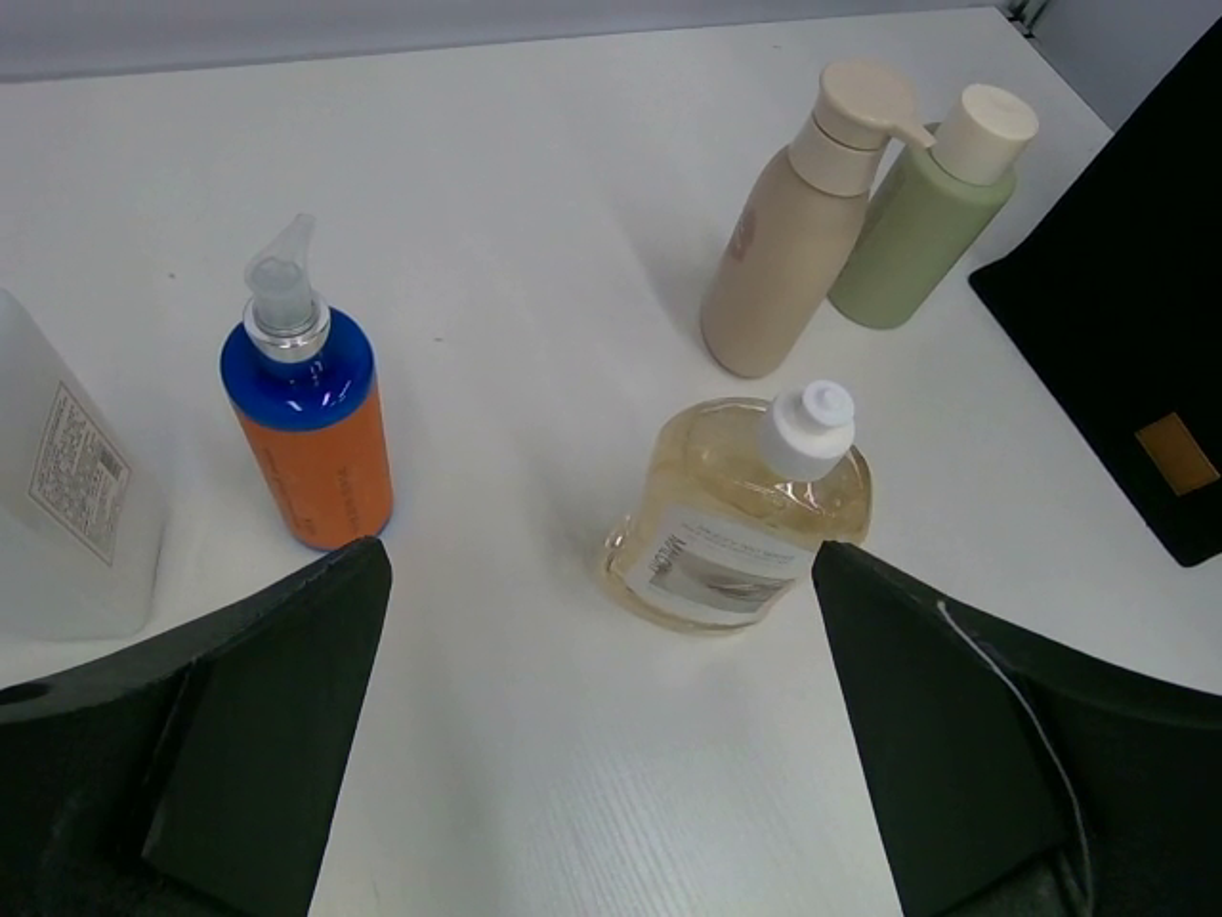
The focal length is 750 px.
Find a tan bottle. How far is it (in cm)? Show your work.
Pixel: (799, 224)
Edges: (710, 350), (898, 76)
Apparent size = sqrt((898 - 710)^2 + (350 - 76)^2) = 332 px
Physical size: about 18.3 cm
Distance from the camera = focal length * physical size / apparent size = 750 * 18.3 / 332 = 41.3 cm
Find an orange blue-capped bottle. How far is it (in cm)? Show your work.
Pixel: (298, 373)
Edges: (239, 418), (374, 358)
Apparent size = sqrt((374 - 239)^2 + (418 - 358)^2) = 148 px
Physical size: about 5.3 cm
Distance from the camera = focal length * physical size / apparent size = 750 * 5.3 / 148 = 26.9 cm
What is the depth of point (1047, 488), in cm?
49.2
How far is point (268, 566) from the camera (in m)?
0.37
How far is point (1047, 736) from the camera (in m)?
0.07
